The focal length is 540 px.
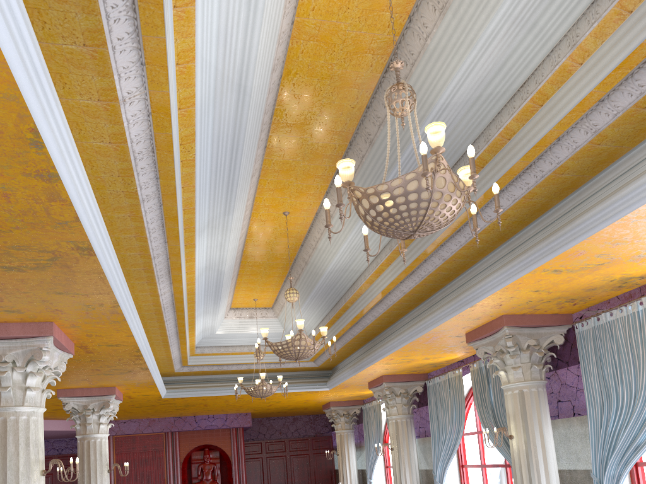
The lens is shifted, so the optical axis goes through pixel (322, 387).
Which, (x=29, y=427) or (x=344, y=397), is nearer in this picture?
(x=29, y=427)

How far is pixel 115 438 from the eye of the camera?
55.7ft

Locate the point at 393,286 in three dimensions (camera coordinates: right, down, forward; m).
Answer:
(1.00, -1.43, 7.68)

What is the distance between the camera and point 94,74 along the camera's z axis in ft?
10.0

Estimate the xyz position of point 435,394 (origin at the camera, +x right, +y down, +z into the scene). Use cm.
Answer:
(238, 15, 1144)

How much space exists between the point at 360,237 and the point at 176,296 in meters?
2.62

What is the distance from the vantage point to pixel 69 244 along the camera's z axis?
12.9 ft

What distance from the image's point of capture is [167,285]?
22.3 feet

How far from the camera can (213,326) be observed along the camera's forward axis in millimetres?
11195

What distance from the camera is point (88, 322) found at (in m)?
5.95

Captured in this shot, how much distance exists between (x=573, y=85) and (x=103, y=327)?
16.8 ft

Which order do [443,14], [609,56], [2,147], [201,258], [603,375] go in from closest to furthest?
[2,147] < [609,56] < [443,14] < [603,375] < [201,258]

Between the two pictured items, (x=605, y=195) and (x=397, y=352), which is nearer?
(x=605, y=195)

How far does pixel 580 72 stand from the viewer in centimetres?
375

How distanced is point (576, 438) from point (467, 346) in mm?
2471

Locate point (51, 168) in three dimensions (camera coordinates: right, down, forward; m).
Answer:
(-1.49, -1.20, 2.96)

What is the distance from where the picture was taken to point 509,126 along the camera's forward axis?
4.39 m

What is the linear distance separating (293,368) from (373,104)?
27.9ft

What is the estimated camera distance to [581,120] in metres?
4.00

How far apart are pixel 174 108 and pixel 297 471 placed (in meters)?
17.0

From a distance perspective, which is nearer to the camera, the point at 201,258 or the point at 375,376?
the point at 201,258

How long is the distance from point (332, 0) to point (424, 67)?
0.89m

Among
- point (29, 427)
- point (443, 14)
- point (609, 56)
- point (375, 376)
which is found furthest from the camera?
point (375, 376)
